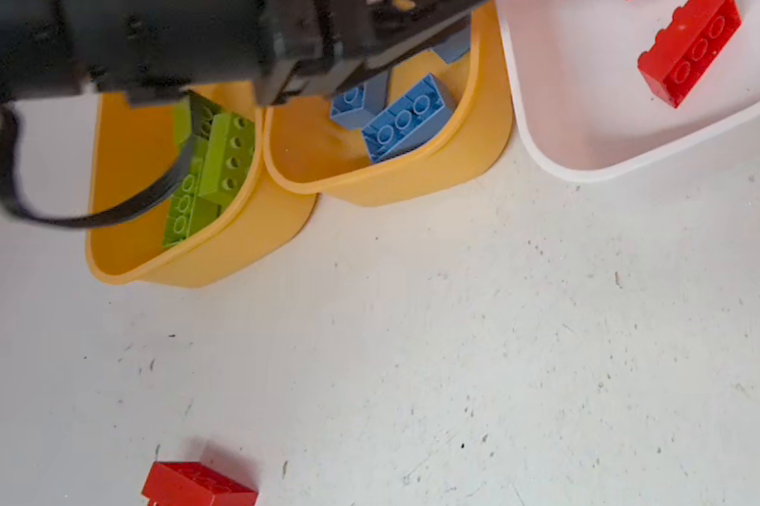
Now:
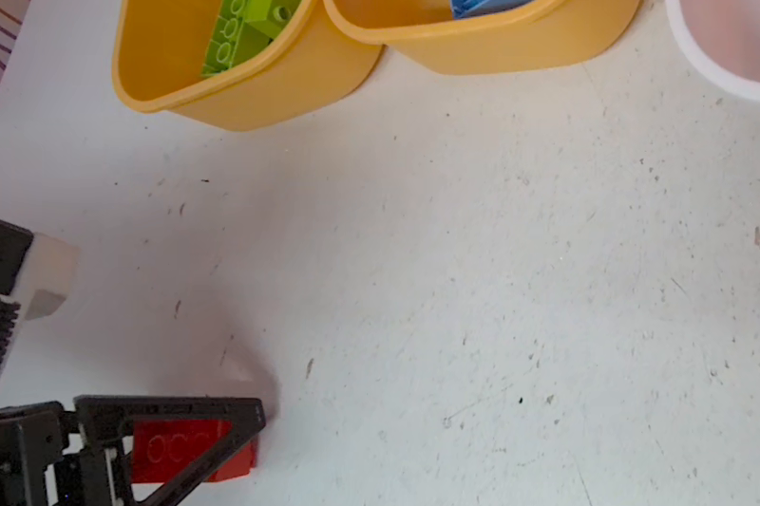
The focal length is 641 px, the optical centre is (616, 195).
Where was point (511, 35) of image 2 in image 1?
[418, 168]
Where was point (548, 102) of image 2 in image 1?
[454, 213]
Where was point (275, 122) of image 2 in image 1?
[231, 274]
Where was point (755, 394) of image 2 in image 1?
[631, 392]
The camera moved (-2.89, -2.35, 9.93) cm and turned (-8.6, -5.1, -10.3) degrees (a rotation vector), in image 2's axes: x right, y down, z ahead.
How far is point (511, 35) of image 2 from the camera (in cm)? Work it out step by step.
Match in image 1: (418, 168)
Lens distortion: small, but non-square pixels can throw off triangulation
Estimated depth ~ 28.0 cm
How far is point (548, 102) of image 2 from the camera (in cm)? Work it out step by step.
Match in image 1: (454, 213)
Lens distortion: small
Corrected for the turn = (454, 213) rotated by (8.6, 5.1, 10.3) degrees = (520, 93)
Shift in x = 520 - 548 = -28 px
Pixels from centre = 520 - 616 = -96 px
Depth = (focal length * move right - pixels from centre * move ahead) / shift = (641 * (-2.89) - (-96) * 9.93) / (-28) = (-1852.49 - (-953.28)) / (-28) = -899.21 / (-28) = 32.1 cm
